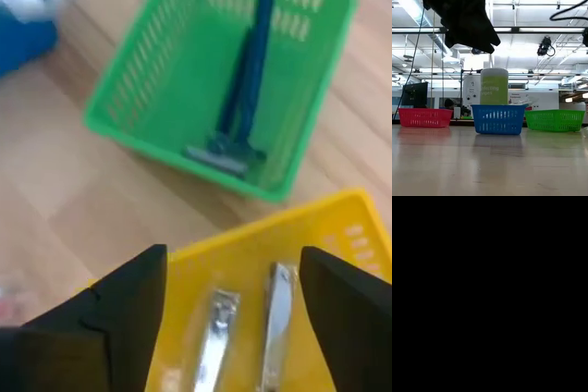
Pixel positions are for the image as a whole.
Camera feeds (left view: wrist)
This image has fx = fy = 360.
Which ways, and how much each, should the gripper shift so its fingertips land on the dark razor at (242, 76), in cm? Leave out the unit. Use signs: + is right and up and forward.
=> [1.4, 4.8, 16.4]
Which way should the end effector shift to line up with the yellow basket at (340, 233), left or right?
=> right
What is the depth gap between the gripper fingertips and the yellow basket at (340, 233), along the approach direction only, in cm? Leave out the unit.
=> 8.2
